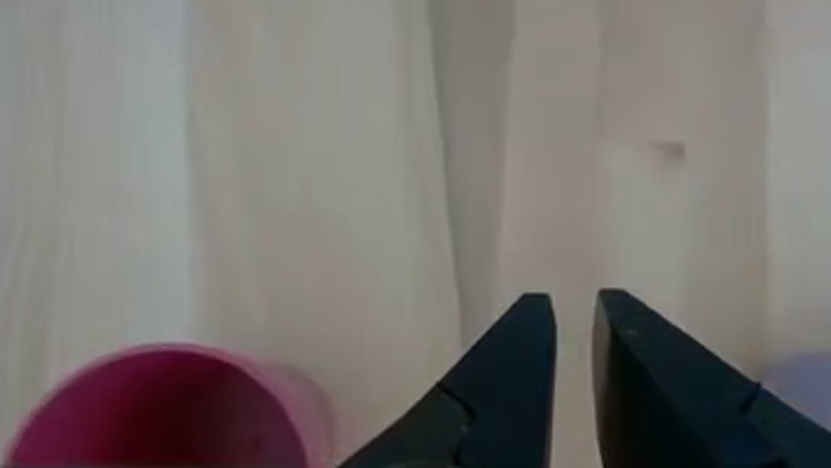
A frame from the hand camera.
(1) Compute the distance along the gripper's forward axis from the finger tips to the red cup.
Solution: 8.9 cm
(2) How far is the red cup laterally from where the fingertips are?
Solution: left by 10.9 cm
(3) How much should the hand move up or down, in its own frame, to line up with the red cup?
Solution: down by 7.9 cm
